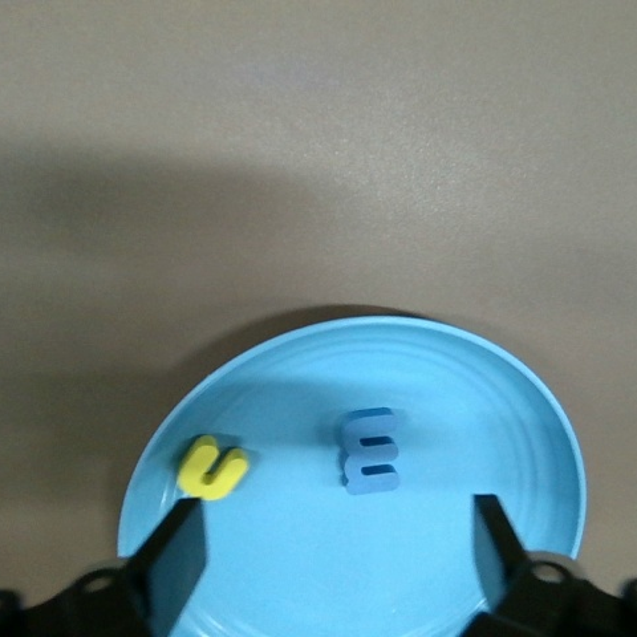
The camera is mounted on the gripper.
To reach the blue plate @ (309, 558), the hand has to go left.
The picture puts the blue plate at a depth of 23.3 cm.
